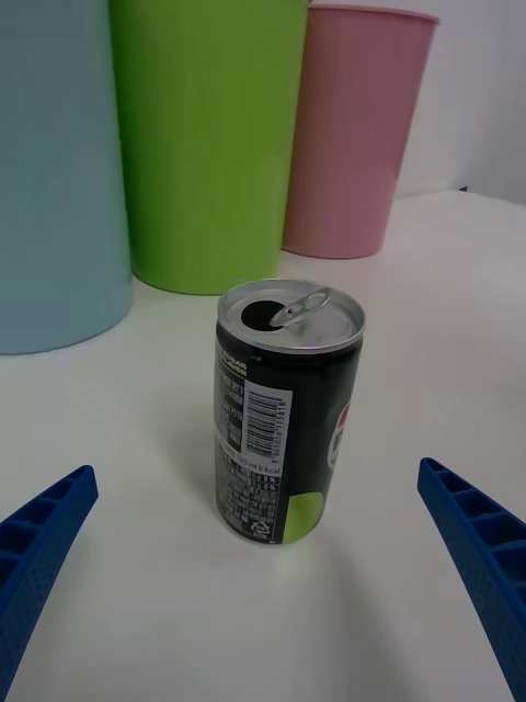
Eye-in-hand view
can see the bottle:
No.
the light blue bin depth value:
0.25 m.
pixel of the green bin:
(x=203, y=138)
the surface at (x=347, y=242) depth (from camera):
0.48 m.
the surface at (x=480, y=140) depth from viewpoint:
0.80 m.
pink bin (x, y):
(x=356, y=126)
